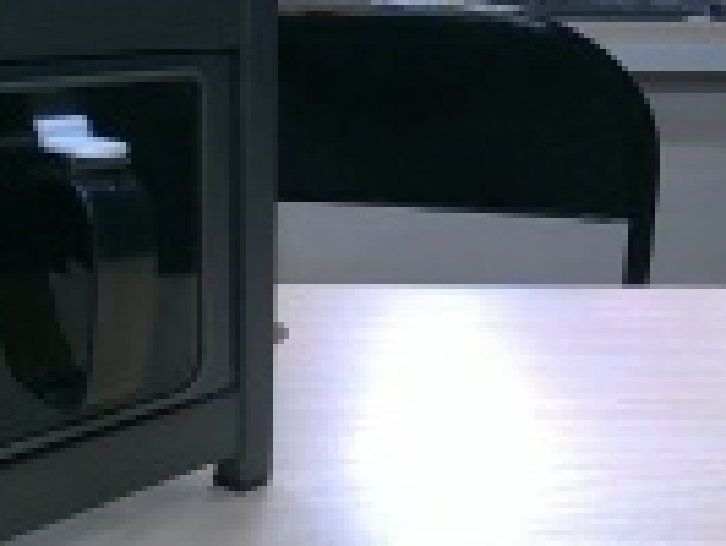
Let me know the depth of pixel x=679, y=221. Report lengths in mm.

From where the picture was taken, pixel x=679, y=221 is about 1720 millimetres away.

From the camera, how far is pixel x=346, y=166 in mm?

From where the picture was taken, pixel x=346, y=166 is about 1039 millimetres away.

is pixel x=2, y=494 nearer to camera compared to pixel x=341, y=2
Answer yes or no.

yes

Between pixel x=2, y=494 and pixel x=62, y=177, how far is it in mm?

Measured point to point, pixel x=62, y=177 and pixel x=2, y=494 are 59 millimetres apart.

How far away does pixel x=62, y=177 sit from the point where this was shot in mm?

The depth of pixel x=62, y=177 is 195 millimetres.

From the camera, how far is pixel x=586, y=171 in mm?

In camera coordinates, pixel x=586, y=171 has a depth of 974 millimetres.

Depth of pixel x=324, y=237 from the viewer in mm?

The scene depth at pixel x=324, y=237 is 1433 millimetres.

How far would I have to move to get from pixel x=679, y=221 to pixel x=346, y=166 in a straight line in mm?

Pixel x=679, y=221 and pixel x=346, y=166 sit about 821 millimetres from each other.

